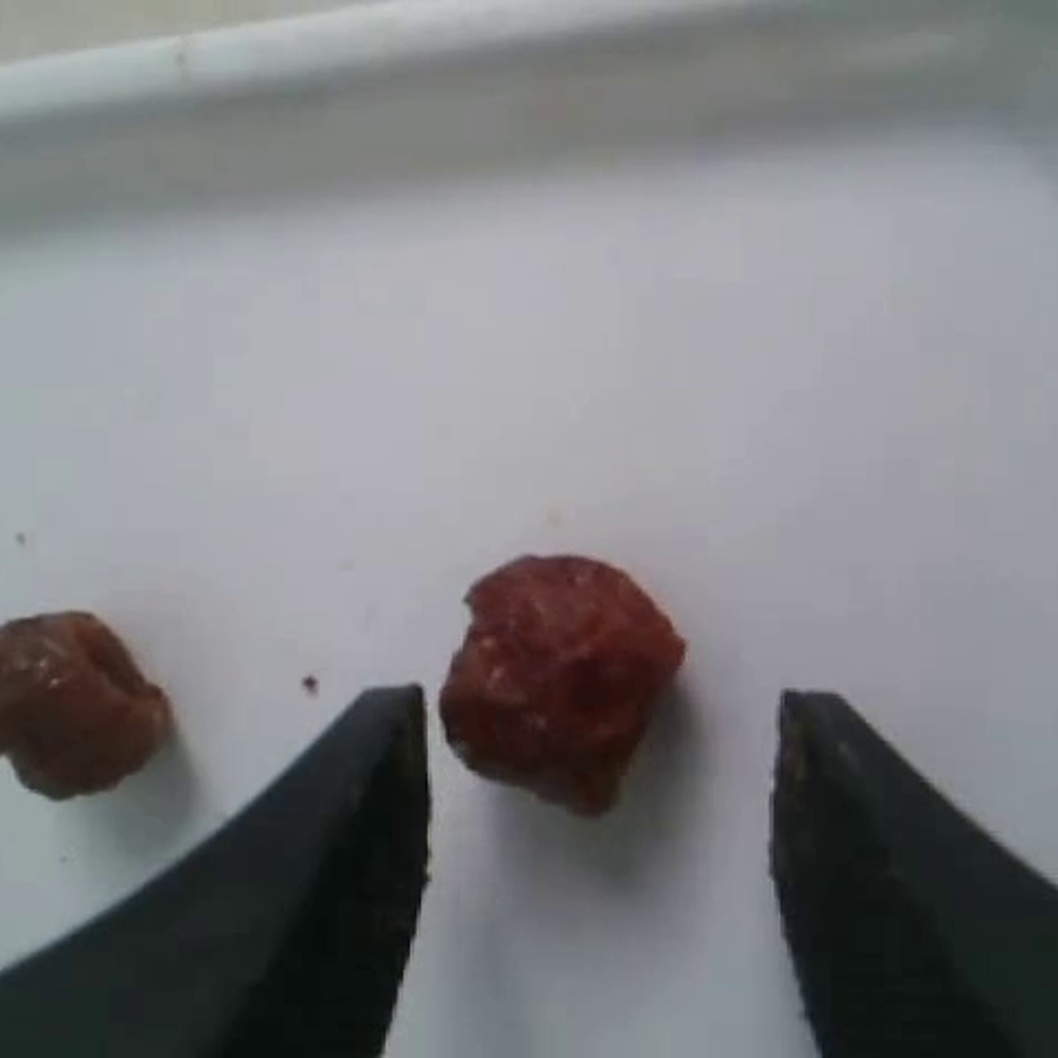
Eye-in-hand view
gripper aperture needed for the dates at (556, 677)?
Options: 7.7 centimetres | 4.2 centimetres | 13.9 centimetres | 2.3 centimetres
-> 2.3 centimetres
